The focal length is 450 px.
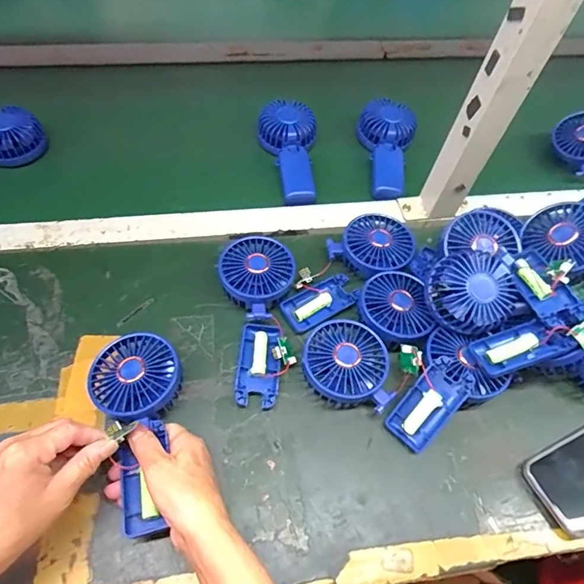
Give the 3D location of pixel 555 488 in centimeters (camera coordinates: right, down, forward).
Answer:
(25.7, 19.2, 45.5)

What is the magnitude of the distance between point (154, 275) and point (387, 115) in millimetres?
426

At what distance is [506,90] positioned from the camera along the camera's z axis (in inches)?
18.37

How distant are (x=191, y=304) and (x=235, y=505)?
0.745ft

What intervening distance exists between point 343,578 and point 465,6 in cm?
128.4

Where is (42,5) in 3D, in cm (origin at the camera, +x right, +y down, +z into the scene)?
(-51.0, -58.5, 89.9)

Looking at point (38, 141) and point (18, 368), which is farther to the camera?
point (38, 141)

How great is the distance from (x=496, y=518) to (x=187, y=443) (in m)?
0.298

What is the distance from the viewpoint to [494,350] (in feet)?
1.526

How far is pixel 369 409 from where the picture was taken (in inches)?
19.13

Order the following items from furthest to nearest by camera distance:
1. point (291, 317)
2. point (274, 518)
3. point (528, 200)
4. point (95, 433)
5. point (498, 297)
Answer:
1. point (528, 200)
2. point (291, 317)
3. point (498, 297)
4. point (274, 518)
5. point (95, 433)

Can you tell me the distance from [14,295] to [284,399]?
1.090 feet

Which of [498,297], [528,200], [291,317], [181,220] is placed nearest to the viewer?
[498,297]

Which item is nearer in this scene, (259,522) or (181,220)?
(259,522)

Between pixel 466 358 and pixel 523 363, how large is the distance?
0.174 ft

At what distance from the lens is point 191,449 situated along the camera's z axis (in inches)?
15.32

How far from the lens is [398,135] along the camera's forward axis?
680 mm

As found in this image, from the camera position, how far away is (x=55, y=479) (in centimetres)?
35.1

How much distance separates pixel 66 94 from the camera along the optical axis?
724mm

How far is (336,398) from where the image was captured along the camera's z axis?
45.4cm

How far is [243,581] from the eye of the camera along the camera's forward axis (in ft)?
1.094

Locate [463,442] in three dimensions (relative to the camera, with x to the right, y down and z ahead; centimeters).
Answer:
(17.7, 15.6, 47.8)
